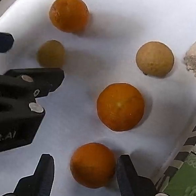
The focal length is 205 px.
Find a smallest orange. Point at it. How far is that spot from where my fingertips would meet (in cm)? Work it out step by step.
Where the fingertips would meet: at (85, 163), depth ~ 12.9 cm
Smallest orange: at (92, 165), depth ~ 12.4 cm
Forward = object depth - fingertip depth = 12.4 - 12.9 = -0.5 cm
Right of the fingertips ~ 0.5 cm
Down from the fingertips ~ -0.1 cm
Total distance = sqrt(forward**2 + right**2 + down**2) = sqrt((-0.5)**2 + 0.5**2 + (-0.1)**2) = 0.7 cm
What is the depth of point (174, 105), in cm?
14.1
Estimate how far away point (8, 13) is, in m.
0.202
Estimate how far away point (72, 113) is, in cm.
15.7
